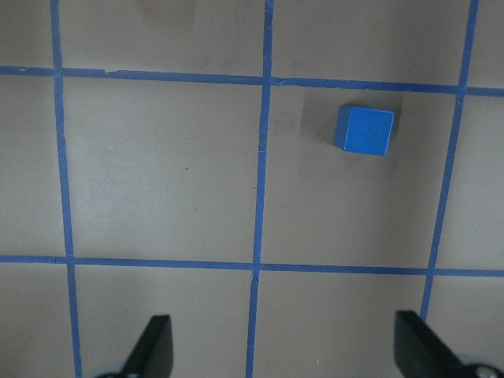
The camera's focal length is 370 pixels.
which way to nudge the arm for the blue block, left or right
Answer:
right
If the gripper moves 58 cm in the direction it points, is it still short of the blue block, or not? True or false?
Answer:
false
